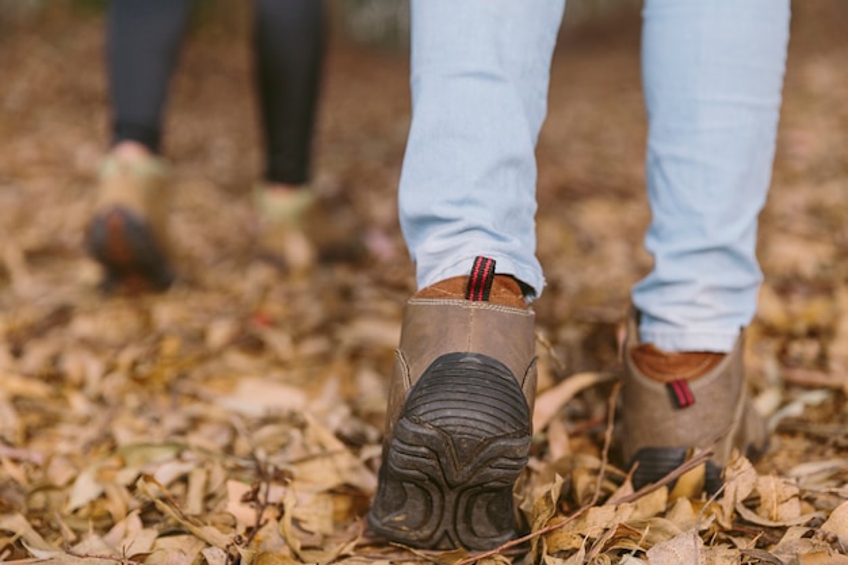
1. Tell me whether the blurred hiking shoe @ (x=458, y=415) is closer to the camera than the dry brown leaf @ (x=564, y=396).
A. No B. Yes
B
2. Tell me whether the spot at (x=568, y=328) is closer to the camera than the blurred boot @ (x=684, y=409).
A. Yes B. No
B
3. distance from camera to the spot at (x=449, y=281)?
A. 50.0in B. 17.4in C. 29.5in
C
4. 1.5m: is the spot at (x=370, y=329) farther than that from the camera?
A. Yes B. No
B
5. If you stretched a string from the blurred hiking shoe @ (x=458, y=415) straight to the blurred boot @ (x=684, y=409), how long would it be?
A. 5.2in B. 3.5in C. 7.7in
C
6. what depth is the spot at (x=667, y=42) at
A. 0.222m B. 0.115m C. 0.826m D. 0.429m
C
